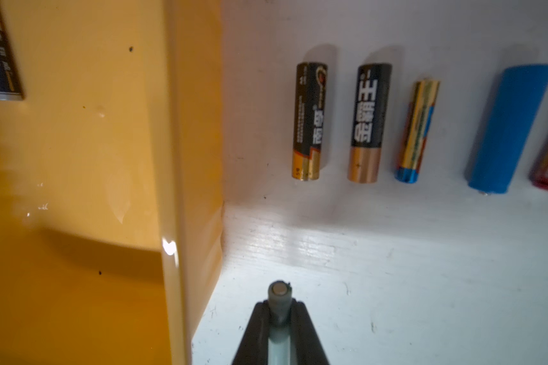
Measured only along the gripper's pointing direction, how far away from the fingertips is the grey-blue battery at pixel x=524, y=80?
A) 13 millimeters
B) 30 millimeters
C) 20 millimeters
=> B
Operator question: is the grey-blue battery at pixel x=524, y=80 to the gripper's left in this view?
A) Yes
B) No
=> B
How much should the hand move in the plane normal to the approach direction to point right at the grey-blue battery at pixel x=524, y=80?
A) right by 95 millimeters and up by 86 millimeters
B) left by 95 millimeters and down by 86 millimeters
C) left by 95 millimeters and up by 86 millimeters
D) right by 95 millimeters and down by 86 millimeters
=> A
